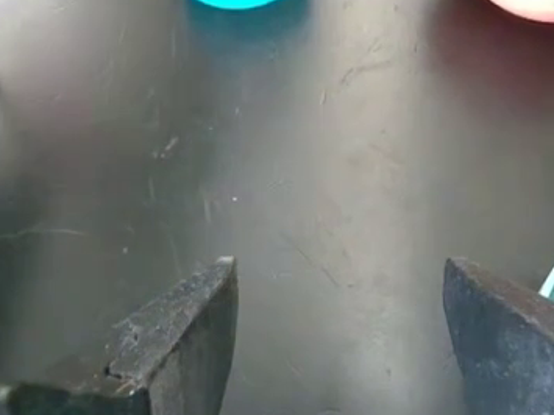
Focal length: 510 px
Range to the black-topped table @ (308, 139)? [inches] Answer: 12.6 inches
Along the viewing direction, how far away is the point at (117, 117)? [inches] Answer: 13.3 inches
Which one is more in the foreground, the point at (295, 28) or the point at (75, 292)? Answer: The point at (75, 292)
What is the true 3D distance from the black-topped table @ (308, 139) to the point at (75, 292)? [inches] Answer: 6.5 inches
